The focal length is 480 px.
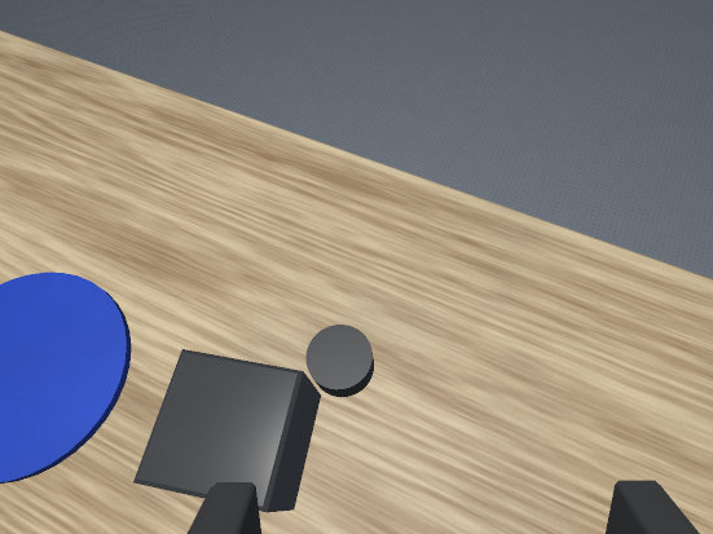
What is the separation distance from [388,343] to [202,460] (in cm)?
8.4

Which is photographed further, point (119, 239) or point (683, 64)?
point (683, 64)

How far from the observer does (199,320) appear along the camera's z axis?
208 mm

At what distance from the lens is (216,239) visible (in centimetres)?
22.6

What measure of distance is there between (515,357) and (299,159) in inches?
5.50

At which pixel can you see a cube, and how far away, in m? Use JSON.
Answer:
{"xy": [232, 429], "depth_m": 0.146}

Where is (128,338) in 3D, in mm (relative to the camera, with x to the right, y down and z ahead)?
(-96, 30, 206)

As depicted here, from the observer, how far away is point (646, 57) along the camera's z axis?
1.481 metres

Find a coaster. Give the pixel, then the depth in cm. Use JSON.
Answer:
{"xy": [36, 374], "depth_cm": 19.9}

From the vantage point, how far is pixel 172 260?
0.731 ft

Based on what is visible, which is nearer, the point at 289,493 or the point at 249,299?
the point at 289,493

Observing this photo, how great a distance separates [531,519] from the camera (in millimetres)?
164

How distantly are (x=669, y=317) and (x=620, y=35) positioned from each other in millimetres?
1700

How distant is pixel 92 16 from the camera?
1763mm

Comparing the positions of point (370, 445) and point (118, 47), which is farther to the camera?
point (118, 47)

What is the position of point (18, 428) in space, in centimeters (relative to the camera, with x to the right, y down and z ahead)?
(-13.1, 6.3, 19.0)

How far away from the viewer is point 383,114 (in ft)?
4.788

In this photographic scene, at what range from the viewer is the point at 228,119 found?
258 millimetres

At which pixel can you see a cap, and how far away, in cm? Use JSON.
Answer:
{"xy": [340, 360], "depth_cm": 18.0}

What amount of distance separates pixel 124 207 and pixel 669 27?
186.2 centimetres
